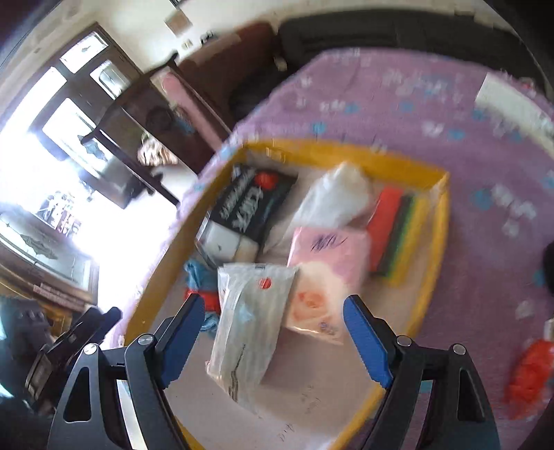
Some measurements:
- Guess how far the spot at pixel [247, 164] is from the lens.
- ~23.2cm
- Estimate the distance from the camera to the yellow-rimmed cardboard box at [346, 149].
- ~17.7cm
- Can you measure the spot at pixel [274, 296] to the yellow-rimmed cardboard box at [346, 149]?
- ~14.3cm
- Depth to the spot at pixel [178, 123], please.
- ~62.7cm
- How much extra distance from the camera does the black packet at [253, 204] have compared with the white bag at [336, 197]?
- ~3.0cm
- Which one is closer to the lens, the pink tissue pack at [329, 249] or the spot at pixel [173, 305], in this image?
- the pink tissue pack at [329, 249]
